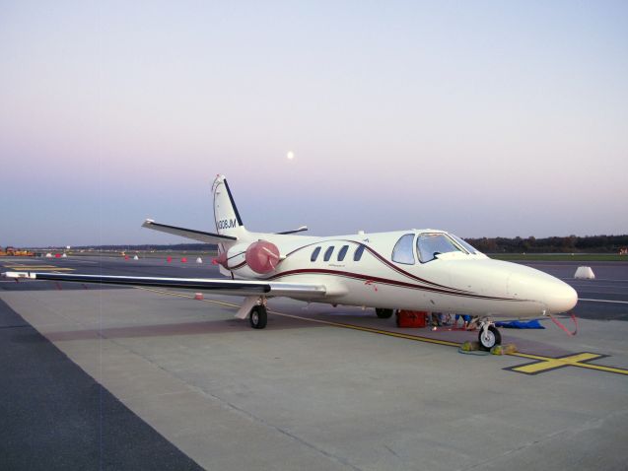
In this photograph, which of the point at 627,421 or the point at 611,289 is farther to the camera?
the point at 611,289

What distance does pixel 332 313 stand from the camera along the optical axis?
15.9 m

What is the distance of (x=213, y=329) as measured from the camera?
1280 centimetres

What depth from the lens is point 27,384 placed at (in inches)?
286

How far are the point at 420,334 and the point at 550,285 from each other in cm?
362

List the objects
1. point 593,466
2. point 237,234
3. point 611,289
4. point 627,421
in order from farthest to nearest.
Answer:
point 611,289 > point 237,234 > point 627,421 > point 593,466

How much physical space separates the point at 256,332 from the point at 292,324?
1540 mm

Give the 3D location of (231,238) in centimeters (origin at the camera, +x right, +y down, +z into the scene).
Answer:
(-288, 12, 1746)

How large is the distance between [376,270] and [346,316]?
371 centimetres

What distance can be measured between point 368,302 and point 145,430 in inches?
302

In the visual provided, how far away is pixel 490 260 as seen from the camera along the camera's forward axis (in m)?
10.4

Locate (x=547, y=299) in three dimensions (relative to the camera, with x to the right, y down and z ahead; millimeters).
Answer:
(4113, 1121, 8816)

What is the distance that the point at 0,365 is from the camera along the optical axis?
8536 mm

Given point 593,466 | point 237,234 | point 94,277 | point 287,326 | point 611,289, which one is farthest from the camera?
point 611,289

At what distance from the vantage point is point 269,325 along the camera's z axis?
1356 cm

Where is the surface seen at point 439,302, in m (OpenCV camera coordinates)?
(2.61, 1.39, 10.43)

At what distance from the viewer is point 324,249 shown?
45.0ft

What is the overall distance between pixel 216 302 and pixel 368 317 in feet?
23.1

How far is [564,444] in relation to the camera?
4.93 metres

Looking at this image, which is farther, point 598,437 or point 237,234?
point 237,234

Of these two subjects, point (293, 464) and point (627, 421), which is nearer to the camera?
point (293, 464)

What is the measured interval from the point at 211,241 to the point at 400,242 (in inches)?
318

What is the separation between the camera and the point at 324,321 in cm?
1416
